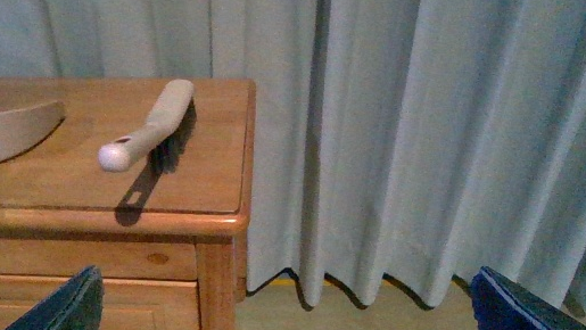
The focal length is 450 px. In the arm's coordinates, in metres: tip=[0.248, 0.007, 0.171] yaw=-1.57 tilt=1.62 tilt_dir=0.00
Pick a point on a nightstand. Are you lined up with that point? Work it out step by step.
Nightstand: pixel (207, 212)
Going straight down, the gripper lands: below the picture
Gap right in the picture ≈ -0.053 m
Gap up in the picture ≈ 0.309 m
Picture right, in the arm's axes = (cos(yaw), sin(yaw)) = (cos(-1.57), sin(-1.57)) = (0.001, -1.000)
Picture up, in the arm's axes = (-sin(yaw), cos(yaw)) = (1.000, 0.001)
Move = gap right × picture right + gap up × picture up = -0.053 × (0.001, -1.000) + 0.309 × (1.000, 0.001) = (0.309, 0.053) m
Goal = tip + move = (0.248, 0.007) + (0.309, 0.053) = (0.557, 0.060) m
Length of the move = √(0.309² + 0.053²) = 0.314 m
Lined up (within 0.02 m)? 0.314 ≥ 0.02, so no
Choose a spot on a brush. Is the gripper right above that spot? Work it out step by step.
Brush: pixel (153, 125)
Going straight down, the gripper lands: below the picture
Gap right in the picture ≈ -0.103 m
Gap up in the picture ≈ 0.337 m
Picture right, in the arm's axes = (cos(yaw), sin(yaw)) = (cos(-1.57), sin(-1.57)) = (0.001, -1.000)
Picture up, in the arm's axes = (-sin(yaw), cos(yaw)) = (1.000, 0.001)
Move = gap right × picture right + gap up × picture up = -0.103 × (0.001, -1.000) + 0.337 × (1.000, 0.001) = (0.337, 0.103) m
Goal = tip + move = (0.248, 0.007) + (0.337, 0.103) = (0.585, 0.110) m
Length of the move = √(0.337² + 0.103²) = 0.352 m
Lined up (within 0.02 m)? 0.352 ≥ 0.02, so no
